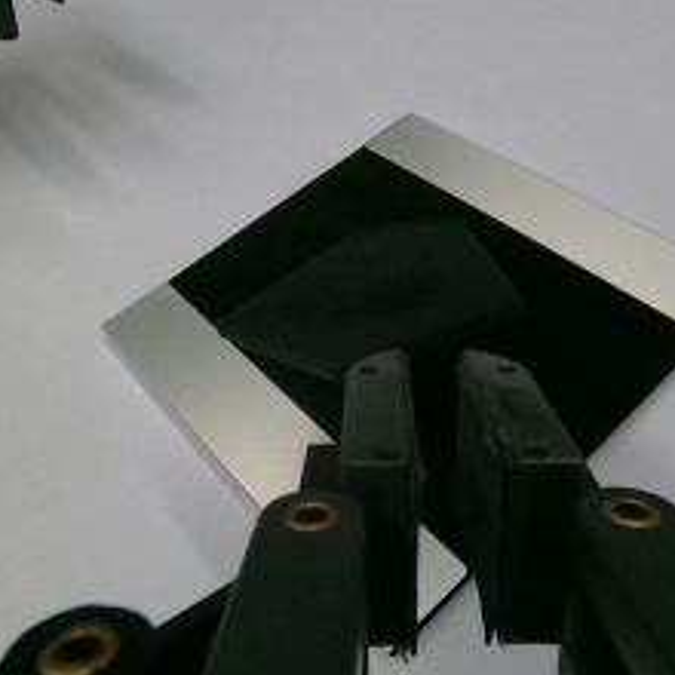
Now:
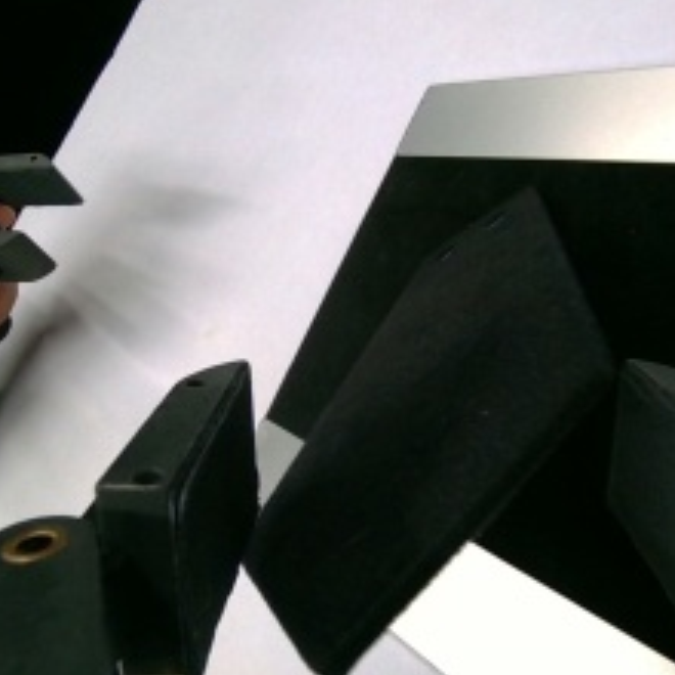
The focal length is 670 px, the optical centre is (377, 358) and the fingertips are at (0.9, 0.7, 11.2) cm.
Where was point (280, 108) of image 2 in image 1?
[275, 55]
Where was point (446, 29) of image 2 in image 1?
[438, 84]
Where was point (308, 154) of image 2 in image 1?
[284, 103]
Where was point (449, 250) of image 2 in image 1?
[387, 229]
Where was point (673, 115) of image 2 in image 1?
[566, 224]
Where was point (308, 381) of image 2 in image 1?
[218, 272]
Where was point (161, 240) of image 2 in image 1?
[106, 91]
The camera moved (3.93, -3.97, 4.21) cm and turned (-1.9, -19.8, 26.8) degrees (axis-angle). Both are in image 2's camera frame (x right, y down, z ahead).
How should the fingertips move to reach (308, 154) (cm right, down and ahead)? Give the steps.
Same point in image 1: (284, 103)
Lens distortion: small
With the camera's turn undone = (284, 103) rotated by (1.9, 19.8, -26.8) degrees = (399, 99)
Disparity in x = 399 - 308 = 91 px
Pixels from centre = 399 - 377 = 22 px
Depth = (focal length · move right - pixels from centre · move ahead) / disparity = (670 · 3.93 - 22 · 4.21) / 91 = (2633.1 - 92.62) / 91 = 2540.48 / 91 = 27.9 cm
Right of the camera = (x - centre x) · depth / focal length = (308 - 377) · 27.9 / 670 = -2.9 cm
Down from the camera = (y - centre y) · depth / focal length = (154 - 358) · 27.9 / 670 = -8.5 cm
From the fingertips = (right, down, depth) - fingertips = (-2.9, -8.5, 27.9) - (0.9, 0.7, 11.2) = (-3.8, -9.2, 16.7) cm
Between the fingers? no
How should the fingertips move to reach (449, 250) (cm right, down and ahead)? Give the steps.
Same point in image 1: (387, 229)
Lens distortion: small
With the camera's turn undone = (387, 229) rotated by (1.9, 19.8, -26.8) degrees = (551, 154)
Disparity in x = 551 - 449 = 102 px
Pixels from centre = 551 - 377 = 174 px
Depth = (focal length · move right - pixels from centre · move ahead) / disparity = (670 · 3.93 - 174 · 4.21) / 102 = (2633.1 - 732.54) / 102 = 1900.56 / 102 = 18.6 cm
Right of the camera = (x - centre x) · depth / focal length = (449 - 377) · 18.6 / 670 = 2.0 cm
Down from the camera = (y - centre y) · depth / focal length = (250 - 358) · 18.6 / 670 = -3.0 cm
From the fingertips = (right, down, depth) - fingertips = (2.0, -3.0, 18.6) - (0.9, 0.7, 11.2) = (1.1, -3.7, 7.4) cm
Between the fingers? no
